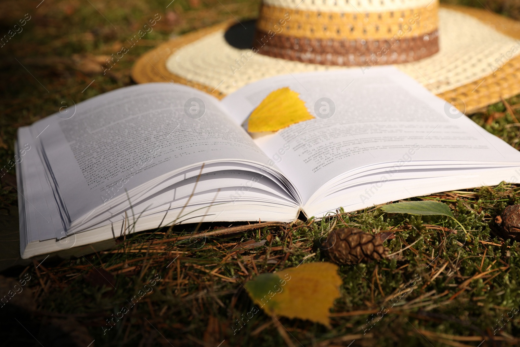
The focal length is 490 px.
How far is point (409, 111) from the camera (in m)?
0.38
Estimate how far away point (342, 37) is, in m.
0.47
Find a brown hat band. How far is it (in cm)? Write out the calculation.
Position in the image: (347, 49)
Edge pixels: (253, 46), (437, 50)
Size in the image = √((437 − 253)² + (50 − 46)²) = 184 px
Real size ≈ 18.1 cm
Depth = focal length × real size ÷ size in the image = 490 × 18.1 ÷ 184 = 48.2 cm
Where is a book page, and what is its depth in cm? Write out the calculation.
Position in the image: (134, 141)
Edge pixels: (43, 160), (242, 129)
Size in the image = √((242 − 43)² + (160 − 129)²) = 201 px
Real size ≈ 14.2 cm
Depth = focal length × real size ÷ size in the image = 490 × 14.2 ÷ 201 = 34.6 cm
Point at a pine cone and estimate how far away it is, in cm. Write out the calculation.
Position in the image: (353, 246)
Edge pixels: (323, 243), (387, 249)
Size in the image = √((387 − 323)² + (249 − 243)²) = 64 px
Real size ≈ 3.7 cm
Depth = focal length × real size ÷ size in the image = 490 × 3.7 ÷ 64 = 28.3 cm
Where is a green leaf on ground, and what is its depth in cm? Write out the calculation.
Position in the image: (418, 208)
Edge pixels: (381, 207), (451, 210)
Size in the image = √((451 − 381)² + (210 − 207)²) = 70 px
Real size ≈ 4.4 cm
Depth = focal length × real size ÷ size in the image = 490 × 4.4 ÷ 70 = 30.8 cm
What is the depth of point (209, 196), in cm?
30.7
